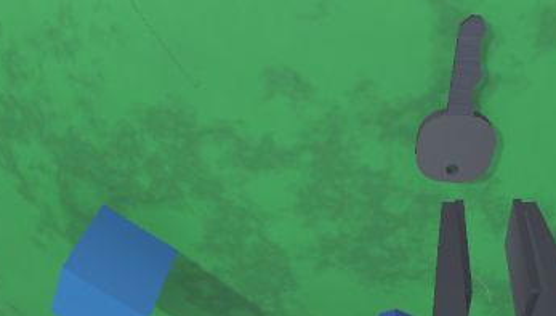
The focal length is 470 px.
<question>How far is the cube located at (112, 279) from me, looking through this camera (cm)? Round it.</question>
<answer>approx. 16 cm</answer>
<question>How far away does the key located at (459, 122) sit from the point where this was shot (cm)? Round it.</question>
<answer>approx. 13 cm</answer>
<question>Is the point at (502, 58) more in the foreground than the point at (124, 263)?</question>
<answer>yes</answer>
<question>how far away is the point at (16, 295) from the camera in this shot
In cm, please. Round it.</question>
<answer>approx. 23 cm</answer>
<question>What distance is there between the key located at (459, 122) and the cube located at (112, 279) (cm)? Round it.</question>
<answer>approx. 12 cm</answer>
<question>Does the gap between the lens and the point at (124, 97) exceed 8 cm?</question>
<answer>yes</answer>
